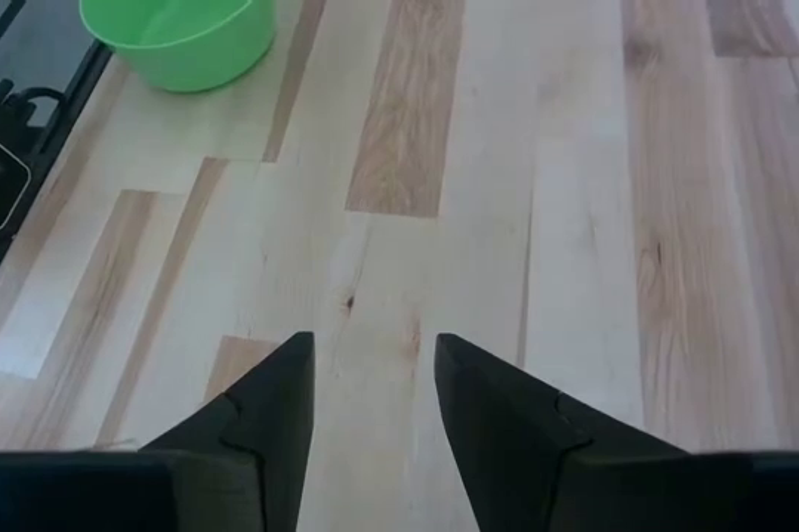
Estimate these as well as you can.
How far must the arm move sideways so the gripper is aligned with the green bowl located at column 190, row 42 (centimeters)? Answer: Left by 8.6 cm.
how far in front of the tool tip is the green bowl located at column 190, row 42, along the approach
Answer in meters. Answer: 0.188 m.
